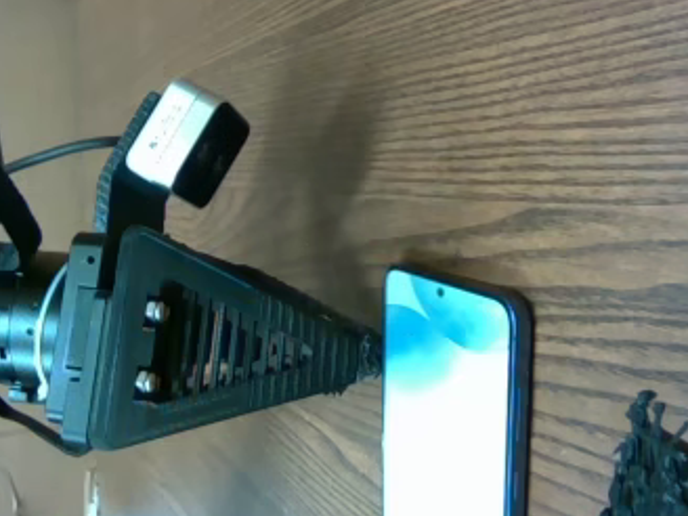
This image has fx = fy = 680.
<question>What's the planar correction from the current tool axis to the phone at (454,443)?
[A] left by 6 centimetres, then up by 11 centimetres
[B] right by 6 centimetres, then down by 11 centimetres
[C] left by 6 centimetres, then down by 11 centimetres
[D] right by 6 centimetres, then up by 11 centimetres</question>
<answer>B</answer>
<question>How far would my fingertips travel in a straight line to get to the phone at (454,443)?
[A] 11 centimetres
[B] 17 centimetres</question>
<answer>B</answer>
